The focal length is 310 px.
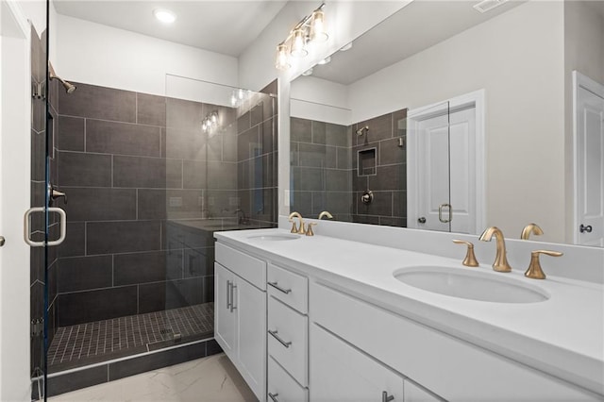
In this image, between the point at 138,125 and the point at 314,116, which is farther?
the point at 138,125

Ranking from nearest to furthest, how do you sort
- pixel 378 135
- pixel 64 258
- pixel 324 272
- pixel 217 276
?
pixel 324 272, pixel 378 135, pixel 217 276, pixel 64 258

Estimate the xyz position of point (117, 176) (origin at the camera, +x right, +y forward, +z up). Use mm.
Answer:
(-1636, 2736, 213)

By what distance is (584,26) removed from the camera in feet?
3.01

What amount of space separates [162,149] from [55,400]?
78.8 inches

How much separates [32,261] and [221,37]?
241cm

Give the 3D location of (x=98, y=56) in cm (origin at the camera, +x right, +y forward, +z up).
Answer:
(-176, 266, 125)

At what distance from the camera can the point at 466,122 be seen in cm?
122

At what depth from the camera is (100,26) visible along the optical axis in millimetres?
2656

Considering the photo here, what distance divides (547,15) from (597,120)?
39cm

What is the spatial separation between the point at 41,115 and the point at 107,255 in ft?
5.80

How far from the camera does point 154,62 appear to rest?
2885 millimetres

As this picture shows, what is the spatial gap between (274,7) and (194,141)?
1224 mm

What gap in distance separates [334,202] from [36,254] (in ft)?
4.95

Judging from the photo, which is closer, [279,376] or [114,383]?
[279,376]

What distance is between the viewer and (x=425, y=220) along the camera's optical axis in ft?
4.58

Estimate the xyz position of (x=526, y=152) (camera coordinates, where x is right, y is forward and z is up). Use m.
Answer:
(0.76, 1.04, 0.16)

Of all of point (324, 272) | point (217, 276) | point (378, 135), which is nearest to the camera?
point (324, 272)

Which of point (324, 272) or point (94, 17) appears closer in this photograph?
point (324, 272)

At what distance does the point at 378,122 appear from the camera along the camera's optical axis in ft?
5.42

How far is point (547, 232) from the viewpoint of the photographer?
99cm

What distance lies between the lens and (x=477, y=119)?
118cm

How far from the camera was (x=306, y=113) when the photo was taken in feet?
7.27
